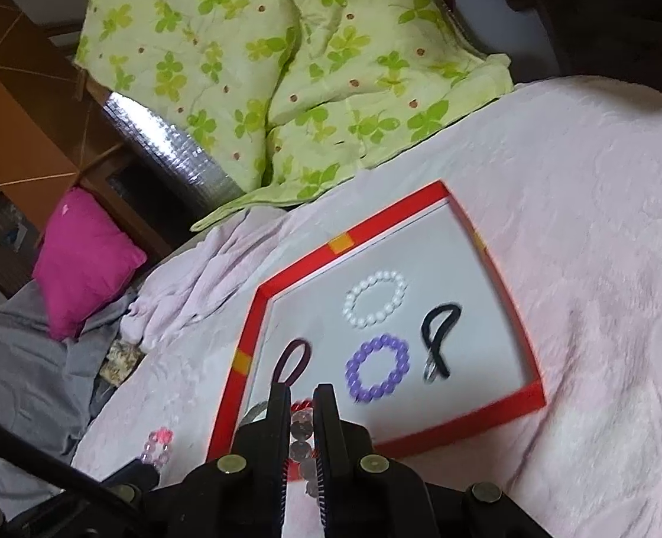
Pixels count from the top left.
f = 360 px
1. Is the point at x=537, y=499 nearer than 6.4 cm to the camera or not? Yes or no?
no
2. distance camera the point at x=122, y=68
Maybe 83.5 cm.
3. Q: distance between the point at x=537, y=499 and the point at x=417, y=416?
My estimate is 10.2 cm.
